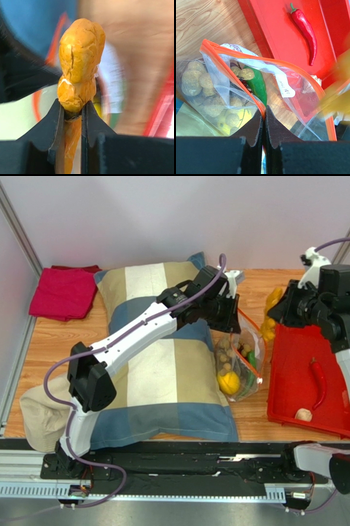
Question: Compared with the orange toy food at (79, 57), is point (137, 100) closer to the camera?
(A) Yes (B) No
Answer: (B) No

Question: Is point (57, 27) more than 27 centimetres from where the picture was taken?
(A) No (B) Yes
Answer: (B) Yes

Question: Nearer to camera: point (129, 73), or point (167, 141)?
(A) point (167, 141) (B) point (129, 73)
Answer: (A) point (167, 141)

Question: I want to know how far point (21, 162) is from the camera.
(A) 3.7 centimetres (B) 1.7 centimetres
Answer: (A) 3.7 centimetres

